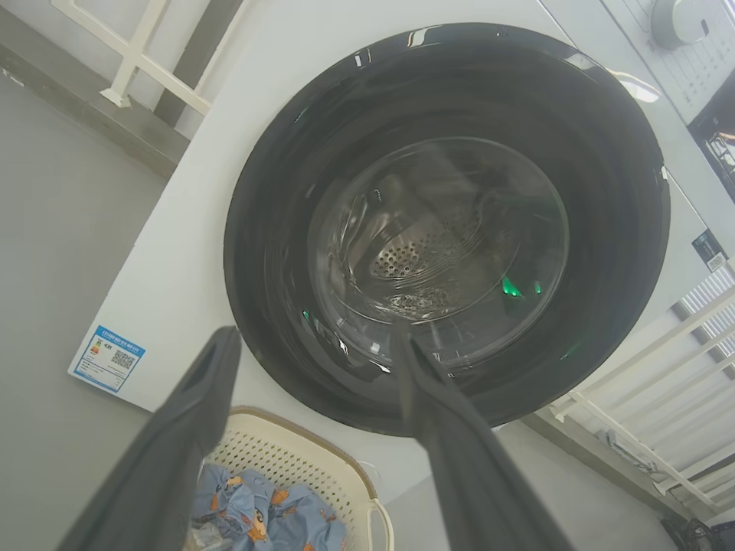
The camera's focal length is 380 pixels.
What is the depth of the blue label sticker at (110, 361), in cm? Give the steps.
Real span ≈ 6.7 cm
Edge pixels: (87, 348), (130, 372)
Apparent span = √((130 - 87)² + (372 - 348)²) = 49 px
Distance from the camera = focal length · real span / apparent span = 380 · 6.7 / 49 = 52.0 cm
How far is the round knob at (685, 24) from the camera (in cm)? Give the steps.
Real span ≈ 4.9 cm
Edge pixels: (651, 24), (707, 24)
Apparent span = 707 - 651 = 56 px
Distance from the camera = focal length · real span / apparent span = 380 · 4.9 / 56 = 33.3 cm
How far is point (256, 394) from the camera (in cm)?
55.6
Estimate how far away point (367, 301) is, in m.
0.53
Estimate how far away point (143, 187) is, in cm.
107.0
